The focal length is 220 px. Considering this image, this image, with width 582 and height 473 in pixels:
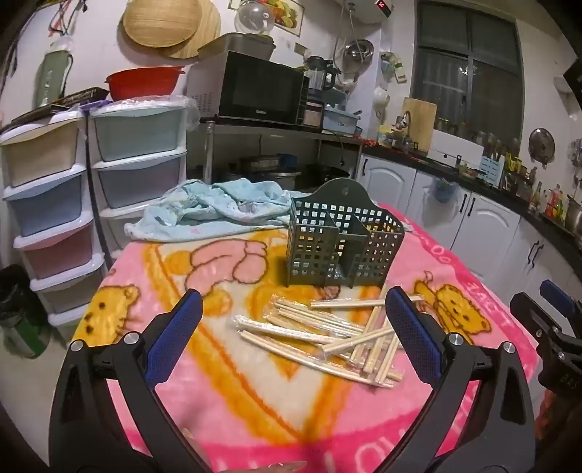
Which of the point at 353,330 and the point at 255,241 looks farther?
the point at 255,241

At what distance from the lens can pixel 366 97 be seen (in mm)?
1566

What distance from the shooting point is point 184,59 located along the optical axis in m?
0.709

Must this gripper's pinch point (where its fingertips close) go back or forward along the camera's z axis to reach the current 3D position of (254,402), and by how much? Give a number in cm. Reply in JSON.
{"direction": "forward", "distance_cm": 4.0}

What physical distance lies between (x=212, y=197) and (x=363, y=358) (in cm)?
44.6

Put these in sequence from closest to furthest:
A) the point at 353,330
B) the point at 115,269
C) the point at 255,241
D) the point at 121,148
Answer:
the point at 353,330 < the point at 115,269 < the point at 255,241 < the point at 121,148

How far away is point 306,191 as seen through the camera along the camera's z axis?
1.291 m

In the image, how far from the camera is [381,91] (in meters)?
1.520

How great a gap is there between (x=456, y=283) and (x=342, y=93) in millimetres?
1468

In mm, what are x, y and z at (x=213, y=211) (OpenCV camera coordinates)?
(-172, -44, 480)

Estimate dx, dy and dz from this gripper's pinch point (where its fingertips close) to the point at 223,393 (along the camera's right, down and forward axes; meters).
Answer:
(-0.067, 0.126, 0.044)

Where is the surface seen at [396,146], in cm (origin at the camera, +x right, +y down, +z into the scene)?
(92.9, -75.2, 171.4)

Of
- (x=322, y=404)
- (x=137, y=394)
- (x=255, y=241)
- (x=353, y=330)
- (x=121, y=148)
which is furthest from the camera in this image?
(x=121, y=148)

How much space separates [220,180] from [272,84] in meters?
0.529

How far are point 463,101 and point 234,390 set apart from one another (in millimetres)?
2410

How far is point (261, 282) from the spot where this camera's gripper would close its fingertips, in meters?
0.220

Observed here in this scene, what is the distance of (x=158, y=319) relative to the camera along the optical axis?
0.248 ft

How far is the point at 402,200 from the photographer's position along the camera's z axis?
1.395 m

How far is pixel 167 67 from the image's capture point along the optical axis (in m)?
0.469

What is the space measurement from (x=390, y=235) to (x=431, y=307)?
6.33 inches

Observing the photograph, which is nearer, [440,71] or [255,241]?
[255,241]

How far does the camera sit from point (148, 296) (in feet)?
0.878

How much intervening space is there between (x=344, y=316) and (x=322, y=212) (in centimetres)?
16.9

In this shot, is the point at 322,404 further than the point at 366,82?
No

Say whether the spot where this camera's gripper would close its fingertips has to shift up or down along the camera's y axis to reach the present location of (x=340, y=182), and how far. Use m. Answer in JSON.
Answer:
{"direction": "up", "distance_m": 0.115}

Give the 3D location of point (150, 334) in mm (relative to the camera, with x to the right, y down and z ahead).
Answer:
(-53, 39, 66)

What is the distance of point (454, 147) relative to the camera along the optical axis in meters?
1.425
